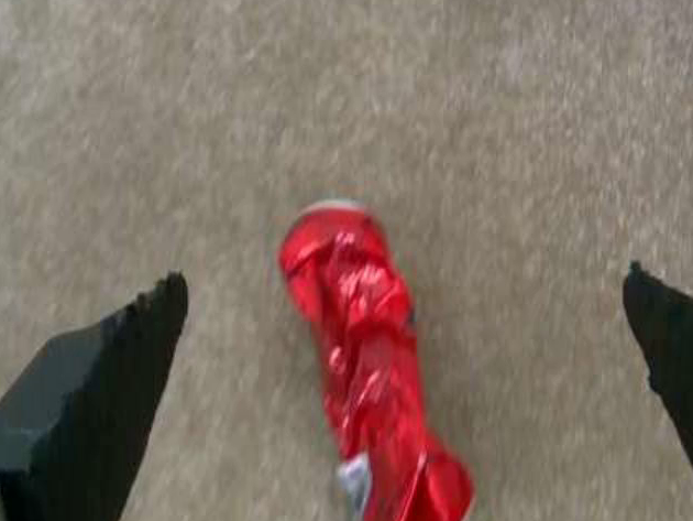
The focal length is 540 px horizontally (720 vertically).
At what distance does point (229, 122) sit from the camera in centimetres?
33.3

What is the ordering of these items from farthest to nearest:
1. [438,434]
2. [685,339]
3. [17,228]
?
[17,228] > [438,434] > [685,339]

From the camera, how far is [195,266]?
310 mm

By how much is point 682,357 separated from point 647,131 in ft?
0.781

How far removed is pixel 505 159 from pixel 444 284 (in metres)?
0.068

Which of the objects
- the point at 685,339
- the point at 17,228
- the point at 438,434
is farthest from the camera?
the point at 17,228

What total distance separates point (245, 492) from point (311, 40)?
0.207m

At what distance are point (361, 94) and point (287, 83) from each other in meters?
0.046

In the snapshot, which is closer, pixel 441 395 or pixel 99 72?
pixel 441 395

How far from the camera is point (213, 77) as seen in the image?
0.342 meters

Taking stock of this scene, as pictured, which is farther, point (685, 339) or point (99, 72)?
point (99, 72)

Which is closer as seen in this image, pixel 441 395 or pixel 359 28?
pixel 441 395

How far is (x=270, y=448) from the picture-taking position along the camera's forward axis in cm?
27.9

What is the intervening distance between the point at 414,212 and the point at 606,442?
136 mm

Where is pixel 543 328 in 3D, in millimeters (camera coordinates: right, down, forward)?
(105, 27, 281)

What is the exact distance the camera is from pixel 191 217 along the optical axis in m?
0.319

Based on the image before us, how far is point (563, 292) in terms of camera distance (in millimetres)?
285

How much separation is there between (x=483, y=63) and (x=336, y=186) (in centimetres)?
10.7

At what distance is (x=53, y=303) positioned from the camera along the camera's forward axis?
1.026 ft

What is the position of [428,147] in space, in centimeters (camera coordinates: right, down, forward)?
(4.8, -5.0, 31.6)

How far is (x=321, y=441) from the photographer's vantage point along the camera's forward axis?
279 millimetres

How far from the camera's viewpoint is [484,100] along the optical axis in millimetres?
320

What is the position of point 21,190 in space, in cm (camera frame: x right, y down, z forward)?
(-19.7, -3.2, 33.4)
